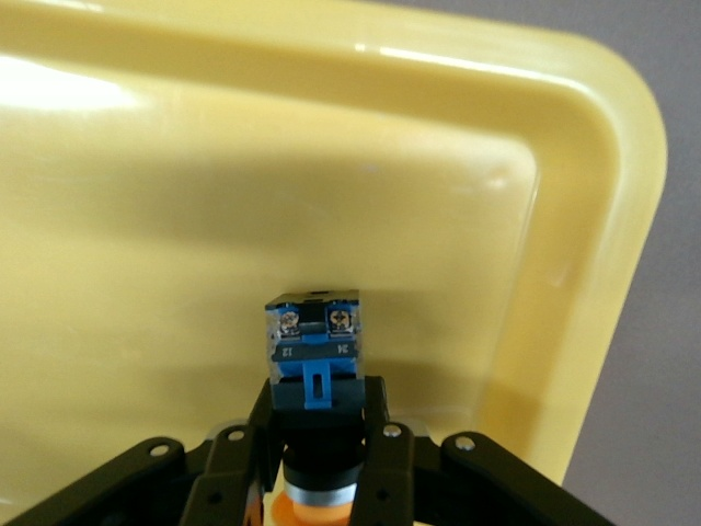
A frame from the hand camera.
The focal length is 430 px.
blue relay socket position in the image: (312, 339)
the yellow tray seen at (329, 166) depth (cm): 14.5
